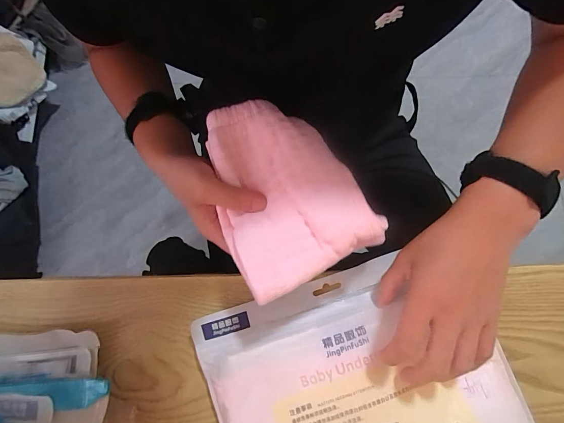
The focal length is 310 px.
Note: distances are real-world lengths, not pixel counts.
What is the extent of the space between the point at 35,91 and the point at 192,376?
3.896ft

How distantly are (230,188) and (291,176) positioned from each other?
58mm

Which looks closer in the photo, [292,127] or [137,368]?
[292,127]

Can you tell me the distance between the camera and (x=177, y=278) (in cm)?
35.2

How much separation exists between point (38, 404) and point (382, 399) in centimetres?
30.9

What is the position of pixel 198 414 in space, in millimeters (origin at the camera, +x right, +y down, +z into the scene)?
(-85, 205, 326)

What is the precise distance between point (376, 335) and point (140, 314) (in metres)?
0.251

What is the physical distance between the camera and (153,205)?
1.104 meters

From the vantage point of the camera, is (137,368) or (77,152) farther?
(77,152)

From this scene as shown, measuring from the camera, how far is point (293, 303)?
1.101 feet

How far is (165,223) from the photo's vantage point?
1084 mm

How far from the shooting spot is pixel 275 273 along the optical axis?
0.264 metres

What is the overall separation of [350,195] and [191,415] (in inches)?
10.77

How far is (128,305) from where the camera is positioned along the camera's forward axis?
0.349 m

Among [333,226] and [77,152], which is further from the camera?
[77,152]

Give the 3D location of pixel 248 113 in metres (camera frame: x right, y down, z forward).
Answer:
(-0.032, -0.094, 0.296)

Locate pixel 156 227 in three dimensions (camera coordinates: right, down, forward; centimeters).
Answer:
(-43.4, 5.5, 108.4)

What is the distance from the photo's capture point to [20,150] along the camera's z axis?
1.014 m

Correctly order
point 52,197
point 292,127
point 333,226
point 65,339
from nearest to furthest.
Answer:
point 333,226 < point 292,127 < point 65,339 < point 52,197

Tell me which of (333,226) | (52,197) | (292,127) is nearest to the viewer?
(333,226)

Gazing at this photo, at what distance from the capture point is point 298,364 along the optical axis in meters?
0.309

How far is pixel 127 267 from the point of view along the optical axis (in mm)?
1045

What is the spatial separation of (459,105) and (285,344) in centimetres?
122.5
